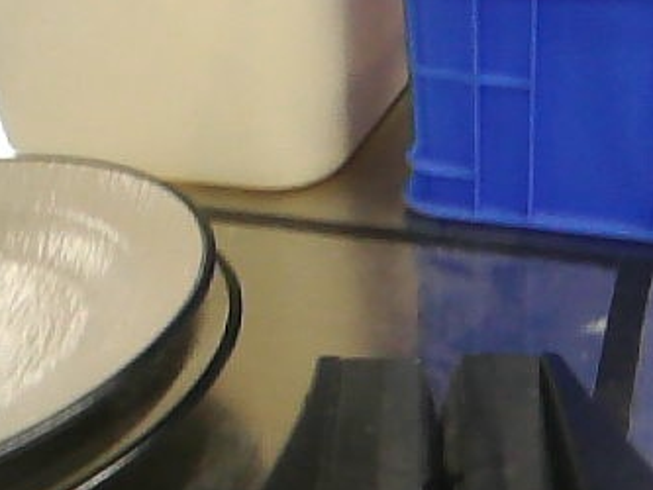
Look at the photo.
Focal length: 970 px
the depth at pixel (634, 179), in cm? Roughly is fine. Roughly 48 centimetres from the viewpoint.
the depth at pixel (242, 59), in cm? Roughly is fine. Roughly 53 centimetres from the viewpoint.
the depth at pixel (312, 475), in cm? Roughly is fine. Roughly 9 centimetres from the viewpoint.
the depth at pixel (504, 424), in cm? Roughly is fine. Roughly 10 centimetres from the viewpoint.
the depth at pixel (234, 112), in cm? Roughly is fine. Roughly 55 centimetres from the viewpoint.
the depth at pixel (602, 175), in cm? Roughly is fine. Roughly 48 centimetres from the viewpoint.
